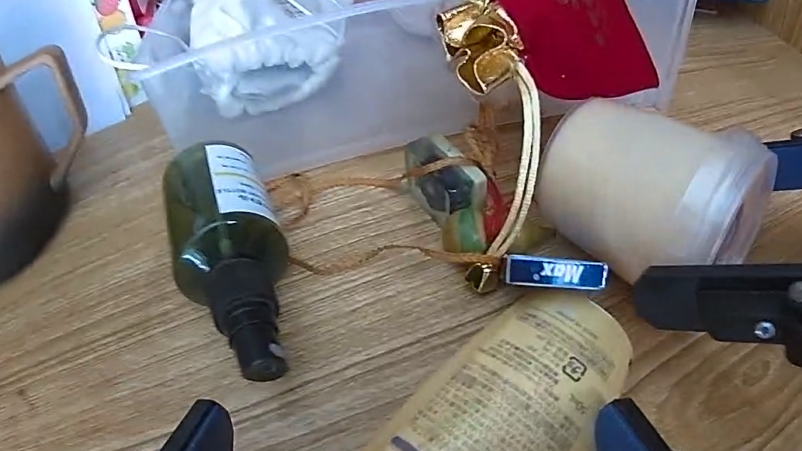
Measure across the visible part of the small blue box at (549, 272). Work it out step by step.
Physical size ≈ 3.1 cm
Endpoints: (503, 268), (608, 278)
Apparent size = √((608 − 503)² + (278 − 268)²) = 105 px
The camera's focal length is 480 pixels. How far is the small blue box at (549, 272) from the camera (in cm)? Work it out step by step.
Distance from the camera = focal length × physical size / apparent size = 480 × 3.1 / 105 = 14.2 cm
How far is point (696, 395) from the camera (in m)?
0.14
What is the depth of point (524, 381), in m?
0.12
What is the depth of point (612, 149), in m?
0.13
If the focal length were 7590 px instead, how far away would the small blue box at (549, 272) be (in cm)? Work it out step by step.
Distance from the camera = focal length × physical size / apparent size = 7590 × 3.1 / 105 = 224.1 cm
